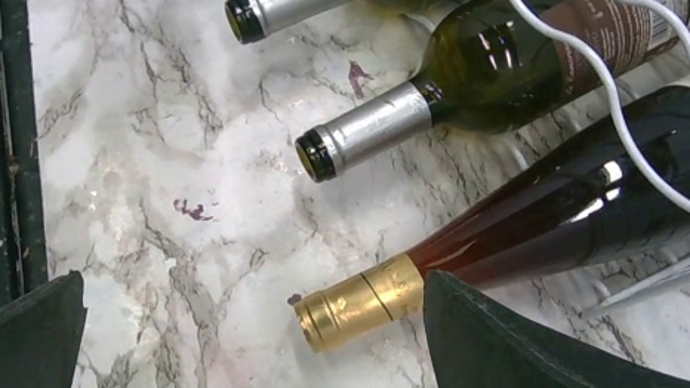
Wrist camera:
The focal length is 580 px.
Treating the picture as a map oriented with north at the top, which is further south: the gold cap at pixel (x=382, y=295) or the olive-green wine bottle at pixel (x=492, y=74)?
the gold cap
Explaining to a person looking back at the camera: is the olive-green wine bottle at pixel (x=492, y=74) on their left or right relative to the gold cap at pixel (x=382, y=295)?
left
When the gold cap at pixel (x=382, y=295) and the olive-green wine bottle at pixel (x=492, y=74) are slid together sideways, which edge of the olive-green wine bottle at pixel (x=492, y=74) makes contact, left or right?
left
